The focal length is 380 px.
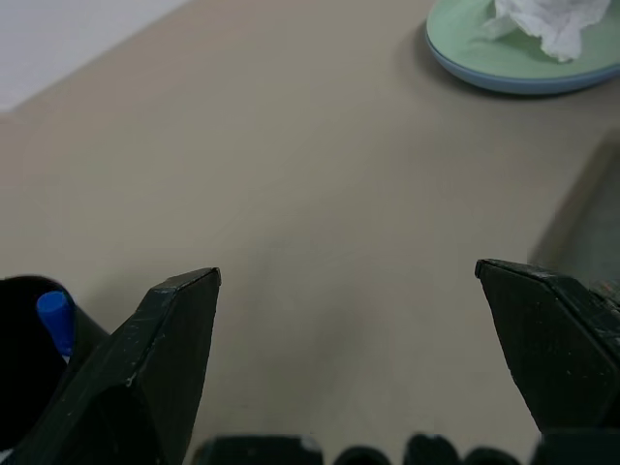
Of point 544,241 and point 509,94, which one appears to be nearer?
point 544,241

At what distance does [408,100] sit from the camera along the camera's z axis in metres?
0.352

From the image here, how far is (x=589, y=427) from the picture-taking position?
6.3cm

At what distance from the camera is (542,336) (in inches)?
2.97

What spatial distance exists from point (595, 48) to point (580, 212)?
6.77 inches

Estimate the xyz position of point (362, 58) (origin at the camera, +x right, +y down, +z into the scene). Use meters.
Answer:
(0.056, -0.187, 0.403)

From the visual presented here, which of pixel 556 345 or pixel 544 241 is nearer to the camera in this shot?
pixel 556 345

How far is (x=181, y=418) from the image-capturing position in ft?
0.237

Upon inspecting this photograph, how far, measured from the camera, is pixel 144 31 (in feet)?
1.799

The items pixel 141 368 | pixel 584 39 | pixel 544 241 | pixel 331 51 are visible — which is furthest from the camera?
pixel 331 51

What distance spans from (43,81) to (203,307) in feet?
1.960

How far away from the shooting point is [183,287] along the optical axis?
0.079m

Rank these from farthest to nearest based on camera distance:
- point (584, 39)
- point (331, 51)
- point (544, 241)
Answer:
1. point (331, 51)
2. point (584, 39)
3. point (544, 241)

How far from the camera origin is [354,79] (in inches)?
15.19

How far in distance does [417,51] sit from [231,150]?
0.216m

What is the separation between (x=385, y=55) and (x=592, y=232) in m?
0.266

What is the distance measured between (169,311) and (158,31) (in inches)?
23.26

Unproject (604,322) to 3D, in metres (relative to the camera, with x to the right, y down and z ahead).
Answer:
(0.050, 0.015, 0.064)

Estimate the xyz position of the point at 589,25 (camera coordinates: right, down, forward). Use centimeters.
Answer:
(24.6, -18.5, 33.3)

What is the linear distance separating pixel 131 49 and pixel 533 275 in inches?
23.54

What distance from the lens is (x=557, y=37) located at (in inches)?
13.06

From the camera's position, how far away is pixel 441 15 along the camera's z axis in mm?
383

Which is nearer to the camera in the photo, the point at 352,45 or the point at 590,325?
the point at 590,325
